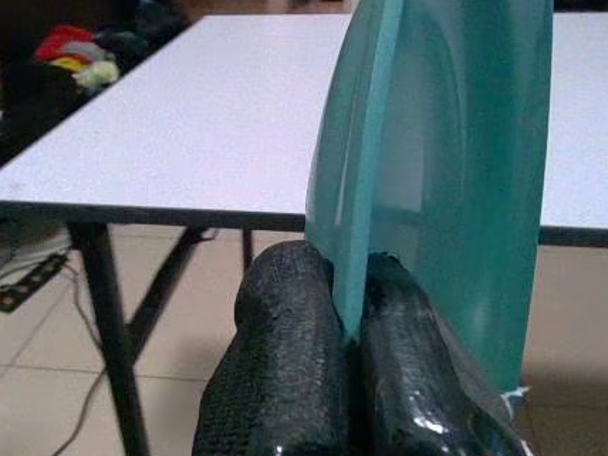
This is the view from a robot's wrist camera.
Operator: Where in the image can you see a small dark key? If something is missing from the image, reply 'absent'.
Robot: absent
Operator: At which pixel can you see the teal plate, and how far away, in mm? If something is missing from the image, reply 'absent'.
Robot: (453, 127), 186 mm
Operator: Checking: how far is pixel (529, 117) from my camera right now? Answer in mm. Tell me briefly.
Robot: 195 mm.
